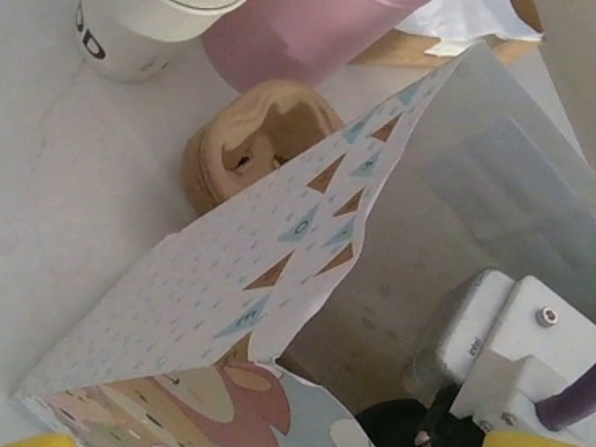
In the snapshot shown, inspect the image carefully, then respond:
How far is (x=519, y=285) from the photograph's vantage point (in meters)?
0.186

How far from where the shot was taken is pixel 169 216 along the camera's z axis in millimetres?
407

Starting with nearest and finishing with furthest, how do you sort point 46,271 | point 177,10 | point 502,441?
point 502,441 < point 177,10 < point 46,271

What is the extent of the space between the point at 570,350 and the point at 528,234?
5.0cm

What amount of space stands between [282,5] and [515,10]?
0.324 meters

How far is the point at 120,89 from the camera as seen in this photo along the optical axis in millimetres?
411

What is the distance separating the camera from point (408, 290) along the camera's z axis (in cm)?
26.8

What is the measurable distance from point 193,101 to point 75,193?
111 mm

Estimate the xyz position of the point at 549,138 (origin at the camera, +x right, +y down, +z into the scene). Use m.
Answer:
(0.074, -0.025, 0.190)

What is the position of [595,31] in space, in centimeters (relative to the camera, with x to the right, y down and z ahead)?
(33.3, -21.6, 72.8)

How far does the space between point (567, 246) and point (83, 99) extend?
301 mm

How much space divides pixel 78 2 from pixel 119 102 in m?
0.073

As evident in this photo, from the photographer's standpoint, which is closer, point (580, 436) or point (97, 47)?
point (580, 436)

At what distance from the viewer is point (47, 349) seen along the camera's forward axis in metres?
0.343

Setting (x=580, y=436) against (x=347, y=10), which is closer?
(x=580, y=436)

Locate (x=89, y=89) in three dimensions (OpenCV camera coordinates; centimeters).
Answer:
(-13.2, -8.5, 39.9)

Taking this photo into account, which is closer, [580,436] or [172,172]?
[580,436]

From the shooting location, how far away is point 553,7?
2.477 ft

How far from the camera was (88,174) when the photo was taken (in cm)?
38.3

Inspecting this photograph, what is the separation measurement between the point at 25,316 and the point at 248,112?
0.558 ft

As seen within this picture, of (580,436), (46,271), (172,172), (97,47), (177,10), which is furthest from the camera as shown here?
(172,172)

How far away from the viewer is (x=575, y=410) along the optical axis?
0.142 metres

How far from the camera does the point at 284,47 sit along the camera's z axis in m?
0.416
